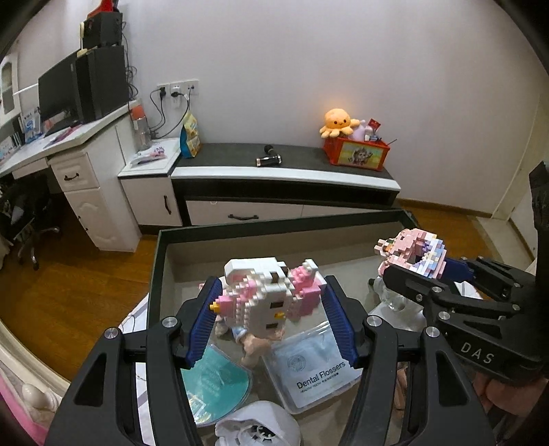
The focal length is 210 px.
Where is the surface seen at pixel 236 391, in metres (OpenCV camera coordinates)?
(-0.022, 0.109, 0.106)

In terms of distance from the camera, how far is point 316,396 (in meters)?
0.109

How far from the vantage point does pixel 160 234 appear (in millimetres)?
171

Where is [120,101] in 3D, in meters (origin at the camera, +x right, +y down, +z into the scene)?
(-0.779, -0.653, 0.756)

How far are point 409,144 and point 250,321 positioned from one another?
1564 millimetres

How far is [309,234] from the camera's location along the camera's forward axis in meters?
0.215

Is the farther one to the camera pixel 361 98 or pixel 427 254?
pixel 361 98

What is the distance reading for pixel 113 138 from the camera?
2.441ft

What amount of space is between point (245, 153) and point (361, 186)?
61.4cm

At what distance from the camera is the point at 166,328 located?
0.069 meters

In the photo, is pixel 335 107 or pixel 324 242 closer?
pixel 324 242

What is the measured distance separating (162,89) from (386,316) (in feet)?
4.230

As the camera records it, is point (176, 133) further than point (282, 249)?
Yes

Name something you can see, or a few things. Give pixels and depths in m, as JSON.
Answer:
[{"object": "dark-rimmed box", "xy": [275, 228], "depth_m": 0.202}, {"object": "teal disc", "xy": [213, 374], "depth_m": 0.112}, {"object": "low cabinet", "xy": [285, 172], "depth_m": 0.947}, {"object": "orange crate", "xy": [357, 153], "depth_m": 0.999}]

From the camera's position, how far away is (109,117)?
2.198ft

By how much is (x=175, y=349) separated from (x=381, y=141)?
128.7cm

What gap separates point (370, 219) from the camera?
22.4cm

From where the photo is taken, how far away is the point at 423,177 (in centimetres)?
133.8
